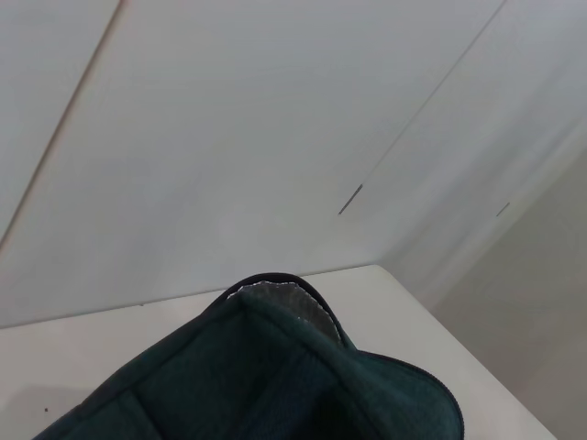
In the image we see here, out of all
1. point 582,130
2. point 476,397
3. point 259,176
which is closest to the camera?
point 259,176

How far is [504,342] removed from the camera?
1556 millimetres

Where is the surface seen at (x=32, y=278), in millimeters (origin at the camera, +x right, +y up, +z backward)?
(-164, -36, -363)

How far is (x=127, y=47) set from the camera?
0.28 metres

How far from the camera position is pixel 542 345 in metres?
1.50

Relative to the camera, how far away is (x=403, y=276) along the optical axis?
3.525 feet

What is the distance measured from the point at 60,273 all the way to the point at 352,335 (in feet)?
1.26

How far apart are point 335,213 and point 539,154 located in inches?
25.33

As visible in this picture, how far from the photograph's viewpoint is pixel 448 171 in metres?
0.78

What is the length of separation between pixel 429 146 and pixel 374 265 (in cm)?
27.0

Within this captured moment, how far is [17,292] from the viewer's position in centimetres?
36.4

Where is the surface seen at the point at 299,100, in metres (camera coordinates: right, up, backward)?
(0.009, 0.091, -0.413)

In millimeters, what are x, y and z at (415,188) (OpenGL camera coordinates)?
(169, 45, -736)

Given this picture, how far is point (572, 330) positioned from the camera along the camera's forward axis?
57.33 inches

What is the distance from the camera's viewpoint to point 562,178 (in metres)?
1.46

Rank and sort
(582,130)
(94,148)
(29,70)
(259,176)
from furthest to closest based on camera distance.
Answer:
(582,130) → (259,176) → (94,148) → (29,70)

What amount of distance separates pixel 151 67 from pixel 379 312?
541 millimetres

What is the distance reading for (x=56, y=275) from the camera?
0.38m

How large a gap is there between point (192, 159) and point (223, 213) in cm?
8.6

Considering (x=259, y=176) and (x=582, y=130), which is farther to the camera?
(x=582, y=130)

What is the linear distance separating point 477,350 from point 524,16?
1220 millimetres

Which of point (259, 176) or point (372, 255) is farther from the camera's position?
point (372, 255)
